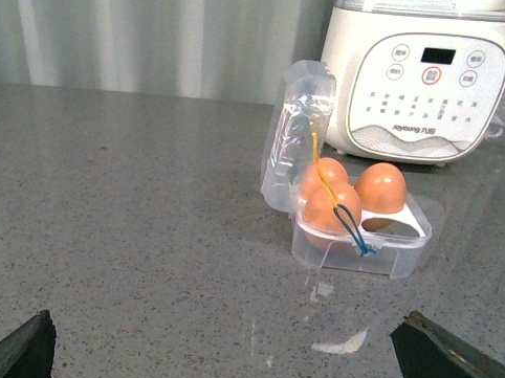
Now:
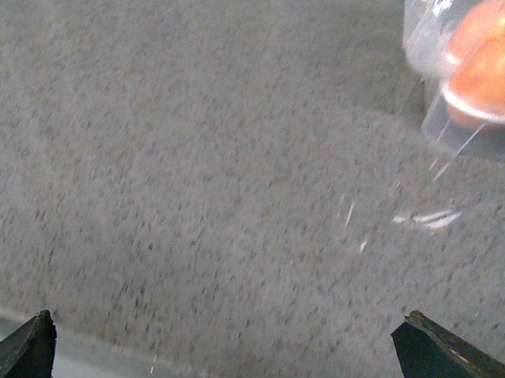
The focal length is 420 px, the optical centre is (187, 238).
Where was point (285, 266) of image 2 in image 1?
[187, 369]
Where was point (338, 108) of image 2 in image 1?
[227, 241]
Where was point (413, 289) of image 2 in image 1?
[297, 376]
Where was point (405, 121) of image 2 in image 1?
[280, 248]
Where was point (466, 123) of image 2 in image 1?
[320, 244]
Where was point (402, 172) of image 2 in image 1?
[280, 285]
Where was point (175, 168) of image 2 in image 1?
[89, 296]
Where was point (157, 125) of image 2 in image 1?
[74, 263]
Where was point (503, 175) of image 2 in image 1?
[357, 282]
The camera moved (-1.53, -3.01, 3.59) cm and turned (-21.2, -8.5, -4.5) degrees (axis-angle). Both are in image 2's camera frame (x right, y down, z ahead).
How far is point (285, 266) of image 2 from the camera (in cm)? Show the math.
Match in image 1: (187, 369)
Lens distortion: small
Corrected for the turn = (187, 369) rotated by (21.2, 8.5, 4.5) degrees = (245, 212)
Disparity in y = 212 - 266 = -54 px
Pixels from centre = 212 - 238 = -26 px
Depth = (focal length * move down - pixels from centre * move ahead) / disparity = (420 * (-3.01) - (-26) * 3.59) / (-54) = (-1264.2 - (-93.34)) / (-54) = -1170.86 / (-54) = 21.7 cm
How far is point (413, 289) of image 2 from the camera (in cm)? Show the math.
Match in image 1: (297, 376)
Lens distortion: small
Corrected for the turn = (297, 376) rotated by (21.2, 8.5, 4.5) degrees = (354, 229)
Disparity in y = 229 - 289 = -60 px
Pixels from centre = 229 - 238 = -9 px
Depth = (focal length * move down - pixels from centre * move ahead) / disparity = (420 * (-3.01) - (-9) * 3.59) / (-60) = (-1264.2 - (-32.31)) / (-60) = -1231.89 / (-60) = 20.5 cm
